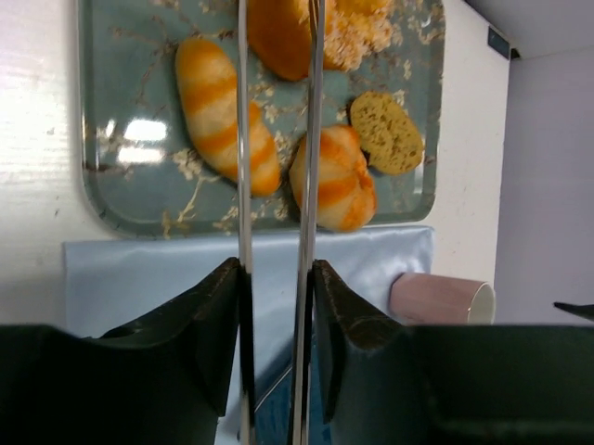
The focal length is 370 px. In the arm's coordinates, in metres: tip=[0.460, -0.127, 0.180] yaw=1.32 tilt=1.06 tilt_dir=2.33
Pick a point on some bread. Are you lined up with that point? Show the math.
Bread: pixel (391, 138)
Spot straight below the gripper: (139, 241)
Error right in the image ≈ 0.267 m
Error up in the image ≈ 0.101 m
Image right, in the arm's axes = (cos(yaw), sin(yaw)) = (cos(1.32), sin(1.32)) = (0.248, 0.969)
Image up, in the arm's axes = (-sin(yaw), cos(yaw)) = (-0.969, 0.248)
Move = error right × image right + error up × image up = 0.267 × (0.248, 0.969) + 0.101 × (-0.969, 0.248) = (-0.032, 0.284) m
Target = tip + move = (0.460, -0.127) + (-0.032, 0.284) = (0.428, 0.157) m
Distance to move = √((-0.032)² + 0.284²) = 0.286 m
Lined up (within 0.02 m)? 0.286 ≥ 0.02, so no
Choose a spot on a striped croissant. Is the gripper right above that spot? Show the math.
Striped croissant: pixel (207, 76)
Spot straight below the gripper: (139, 241)
Error right in the image ≈ 0.038 m
Error up in the image ≈ 0.116 m
Image right, in the arm's axes = (cos(yaw), sin(yaw)) = (cos(1.32), sin(1.32)) = (0.248, 0.969)
Image up, in the arm's axes = (-sin(yaw), cos(yaw)) = (-0.969, 0.248)
Move = error right × image right + error up × image up = 0.038 × (0.248, 0.969) + 0.116 × (-0.969, 0.248) = (-0.103, 0.066) m
Target = tip + move = (0.460, -0.127) + (-0.103, 0.066) = (0.357, -0.061) m
Distance to move = √((-0.103)² + 0.066²) = 0.122 m
Lined up (within 0.02 m)? 0.122 ≥ 0.02, so no
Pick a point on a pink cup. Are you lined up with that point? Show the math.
Pink cup: pixel (423, 298)
Spot straight below the gripper: (139, 241)
Error right in the image ≈ 0.328 m
Error up in the image ≈ -0.091 m
Image right, in the arm's axes = (cos(yaw), sin(yaw)) = (cos(1.32), sin(1.32)) = (0.248, 0.969)
Image up, in the arm's axes = (-sin(yaw), cos(yaw)) = (-0.969, 0.248)
Move = error right × image right + error up × image up = 0.328 × (0.248, 0.969) + (-0.091) × (-0.969, 0.248) = (0.170, 0.295) m
Target = tip + move = (0.460, -0.127) + (0.170, 0.295) = (0.630, 0.168) m
Distance to move = √(0.170² + 0.295²) = 0.340 m
Lined up (within 0.02 m)? 0.340 ≥ 0.02, so no
